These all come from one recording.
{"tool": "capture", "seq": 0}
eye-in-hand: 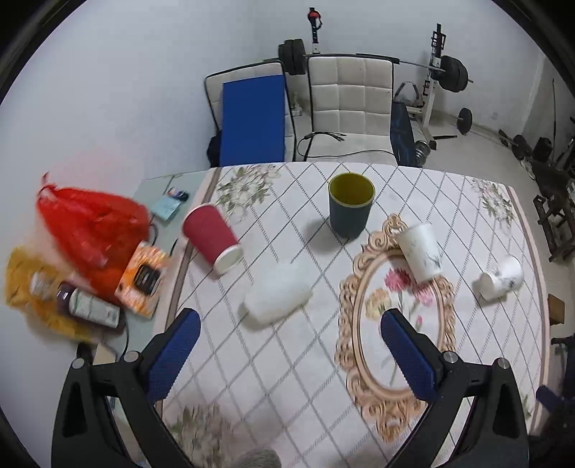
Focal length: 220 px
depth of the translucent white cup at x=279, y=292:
31cm
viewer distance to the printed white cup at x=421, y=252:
31cm
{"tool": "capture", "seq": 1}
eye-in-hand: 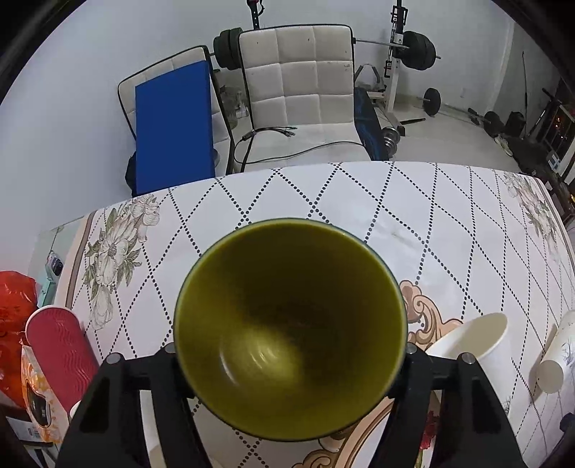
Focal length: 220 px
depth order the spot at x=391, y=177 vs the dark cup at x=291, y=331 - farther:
The spot at x=391, y=177
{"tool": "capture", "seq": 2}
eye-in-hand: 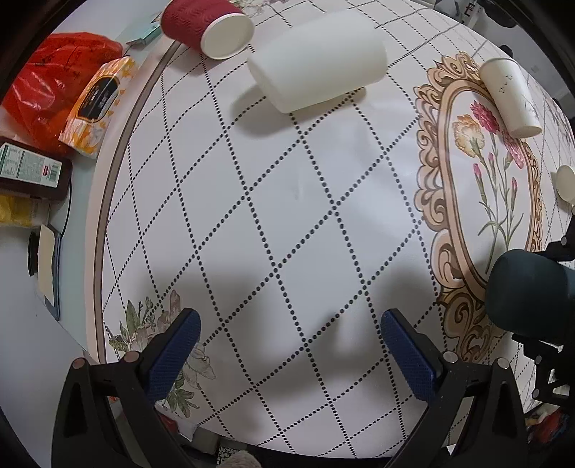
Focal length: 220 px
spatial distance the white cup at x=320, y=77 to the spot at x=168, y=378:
28cm
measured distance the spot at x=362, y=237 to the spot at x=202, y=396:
33cm
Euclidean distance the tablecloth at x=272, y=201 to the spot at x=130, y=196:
25cm
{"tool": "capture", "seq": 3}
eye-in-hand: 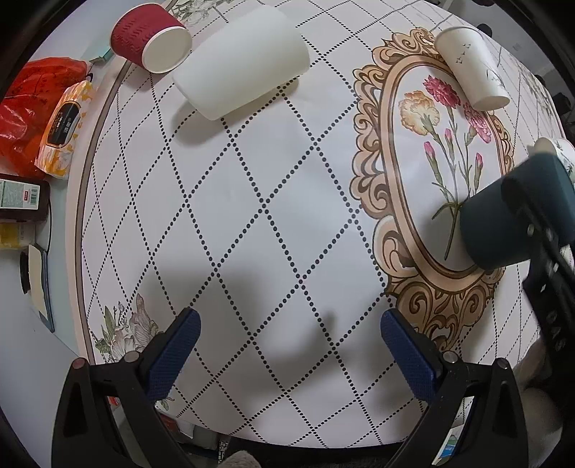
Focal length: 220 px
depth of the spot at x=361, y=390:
26cm
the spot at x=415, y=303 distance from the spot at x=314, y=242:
16cm
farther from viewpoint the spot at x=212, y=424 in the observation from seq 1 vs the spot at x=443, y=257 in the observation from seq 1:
The spot at x=443, y=257 in the observation from seq 1
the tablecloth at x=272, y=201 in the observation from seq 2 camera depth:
26cm
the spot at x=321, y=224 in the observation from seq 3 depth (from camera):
26cm
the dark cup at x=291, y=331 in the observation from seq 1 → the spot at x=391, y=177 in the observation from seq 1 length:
21cm
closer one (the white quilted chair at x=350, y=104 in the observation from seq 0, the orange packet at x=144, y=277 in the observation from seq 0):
The orange packet
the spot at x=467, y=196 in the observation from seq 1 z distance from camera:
22cm
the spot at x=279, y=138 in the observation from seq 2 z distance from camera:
26cm
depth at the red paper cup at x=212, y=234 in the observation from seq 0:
37cm
